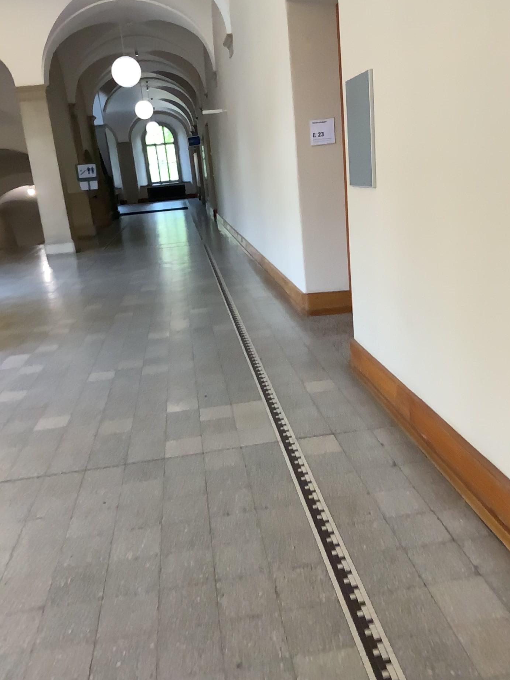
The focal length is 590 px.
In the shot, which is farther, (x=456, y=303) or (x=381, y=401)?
(x=381, y=401)

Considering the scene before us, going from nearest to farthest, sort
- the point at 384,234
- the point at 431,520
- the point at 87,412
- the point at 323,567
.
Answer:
1. the point at 323,567
2. the point at 431,520
3. the point at 384,234
4. the point at 87,412

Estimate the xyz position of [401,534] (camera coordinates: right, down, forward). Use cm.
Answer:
(56, 75, 228)

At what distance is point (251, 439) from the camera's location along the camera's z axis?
3189 millimetres

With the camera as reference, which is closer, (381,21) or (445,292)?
(445,292)

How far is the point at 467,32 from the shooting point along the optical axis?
2026 mm

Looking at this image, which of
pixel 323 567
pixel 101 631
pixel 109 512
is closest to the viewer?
pixel 101 631

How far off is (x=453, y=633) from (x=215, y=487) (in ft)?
4.10

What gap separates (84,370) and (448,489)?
117 inches

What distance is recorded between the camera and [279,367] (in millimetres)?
4223

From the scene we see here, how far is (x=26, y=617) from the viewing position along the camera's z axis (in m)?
2.03

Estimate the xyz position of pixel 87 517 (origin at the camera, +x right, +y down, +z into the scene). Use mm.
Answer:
(-728, 773, 2580)

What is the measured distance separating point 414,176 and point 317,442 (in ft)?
4.58

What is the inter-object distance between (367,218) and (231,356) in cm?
165

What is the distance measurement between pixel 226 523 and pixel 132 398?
167cm

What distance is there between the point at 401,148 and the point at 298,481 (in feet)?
5.30

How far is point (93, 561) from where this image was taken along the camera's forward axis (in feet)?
7.49

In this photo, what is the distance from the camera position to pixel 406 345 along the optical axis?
303cm

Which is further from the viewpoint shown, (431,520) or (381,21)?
(381,21)

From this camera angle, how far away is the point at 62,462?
3109mm

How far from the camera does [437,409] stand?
2.75 meters

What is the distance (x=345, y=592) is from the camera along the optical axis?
6.53 ft

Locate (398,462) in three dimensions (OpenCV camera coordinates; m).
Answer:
(0.68, 0.58, 2.82)
